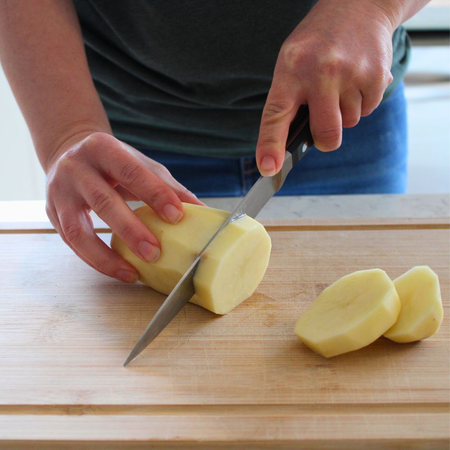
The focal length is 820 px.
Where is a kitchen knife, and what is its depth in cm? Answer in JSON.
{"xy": [244, 208], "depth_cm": 55.3}
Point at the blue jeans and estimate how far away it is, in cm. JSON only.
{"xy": [317, 168], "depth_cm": 74.8}
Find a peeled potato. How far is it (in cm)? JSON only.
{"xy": [214, 265], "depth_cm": 52.2}
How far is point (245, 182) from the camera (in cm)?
74.1
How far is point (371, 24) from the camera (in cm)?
55.5
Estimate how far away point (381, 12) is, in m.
0.57
